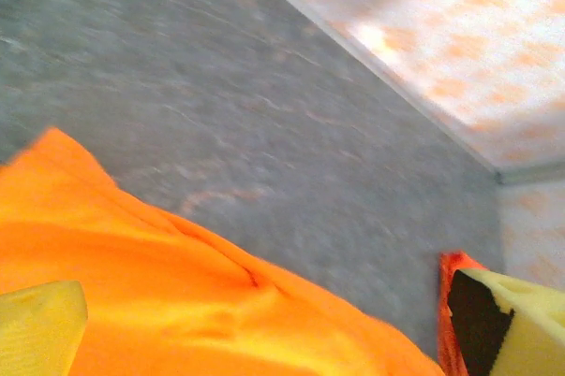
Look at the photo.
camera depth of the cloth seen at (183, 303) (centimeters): 23.8
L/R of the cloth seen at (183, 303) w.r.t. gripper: left
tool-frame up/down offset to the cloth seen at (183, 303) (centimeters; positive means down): +12.0
